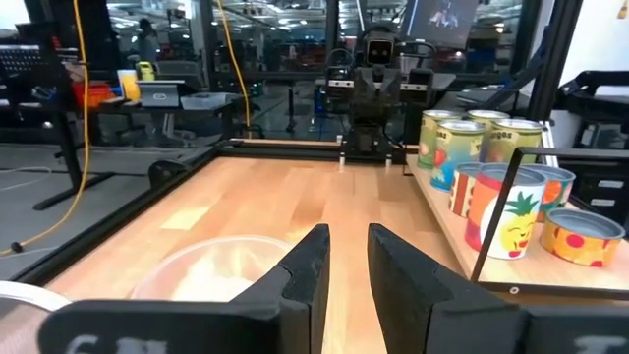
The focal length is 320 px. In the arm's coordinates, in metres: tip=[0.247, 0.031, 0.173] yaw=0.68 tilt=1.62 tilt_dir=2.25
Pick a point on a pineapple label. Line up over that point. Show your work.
Pineapple label: pixel (518, 216)
Where the gripper would land: below the image
Gap right in the image ≈ 0.188 m
Gap up in the image ≈ 0.185 m
Image right, in the arm's axes = (cos(yaw), sin(yaw)) = (cos(0.68), sin(0.68)) = (0.778, 0.629)
Image up, in the arm's axes = (-sin(yaw), cos(yaw)) = (-0.629, 0.778)
Move = gap right × image right + gap up × image up = 0.188 × (0.778, 0.629) + 0.185 × (-0.629, 0.778) = (0.030, 0.262) m
New position = tip + move = (0.247, 0.031) + (0.030, 0.262) = (0.277, 0.293) m
Distance to move = √(0.030² + 0.262²) = 0.264 m
Lined up to begin with (within 0.02 m)? 0.264 ≥ 0.02, so no
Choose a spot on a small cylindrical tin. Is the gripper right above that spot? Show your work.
Small cylindrical tin: pixel (459, 133)
Where the gripper would land: below the image
Gap right in the image ≈ 0.192 m
Gap up in the image ≈ 0.352 m
Image right, in the arm's axes = (cos(yaw), sin(yaw)) = (cos(0.68), sin(0.68)) = (0.778, 0.629)
Image up, in the arm's axes = (-sin(yaw), cos(yaw)) = (-0.629, 0.778)
Move = gap right × image right + gap up × image up = 0.192 × (0.778, 0.629) + 0.352 × (-0.629, 0.778) = (-0.072, 0.395) m
New position = tip + move = (0.247, 0.031) + (-0.072, 0.395) = (0.175, 0.426) m
Distance to move = √((-0.072)² + 0.395²) = 0.402 m
Lined up (within 0.02 m)? 0.402 ≥ 0.02, so no
